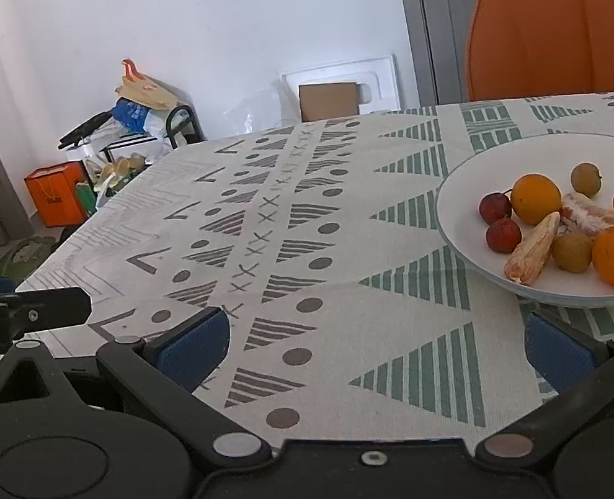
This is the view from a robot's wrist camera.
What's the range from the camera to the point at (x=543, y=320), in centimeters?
Its depth is about 10.8 centimeters.
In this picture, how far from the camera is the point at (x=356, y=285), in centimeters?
Its depth is about 32.3 centimeters.
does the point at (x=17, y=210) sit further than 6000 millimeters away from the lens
No.
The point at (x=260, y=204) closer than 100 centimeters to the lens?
Yes.
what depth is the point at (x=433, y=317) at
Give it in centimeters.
Estimated at 27.7 centimeters.
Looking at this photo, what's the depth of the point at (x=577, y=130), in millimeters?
412 millimeters.
